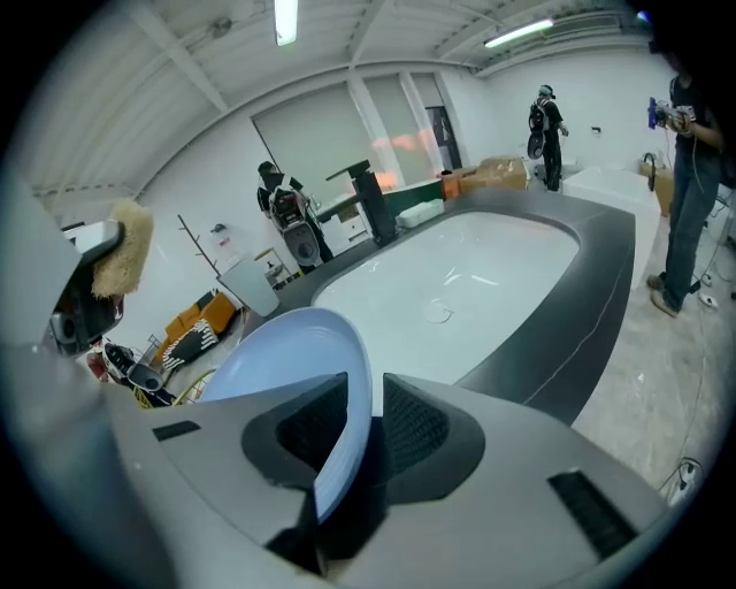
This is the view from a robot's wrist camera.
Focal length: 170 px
The black faucet at 368,196 vs the spot at 250,232, which is nearer the lens? Tell me briefly. The closer one is the black faucet at 368,196.
Is the spot at 436,161 set back farther from the camera than the spot at 442,204? yep
distance from camera to the spot at 214,356 in m? Tell me briefly. Its depth is about 1.87 m.
I want to know how far the spot at 237,308 is from the camera. Answer in m. Tell me briefly. Somewhere near 2.60 m.
Under 1.4 m from the camera, the spot at 406,177? nope
Based on this photo, what's the distance between the black faucet at 368,196 and the spot at 237,308 in m? Tell me briefly. Estimated: 3.25 m.
What's the camera's distance to the spot at 374,168 in m? Tell me briefly. The camera is 2.50 m from the spot at 374,168.
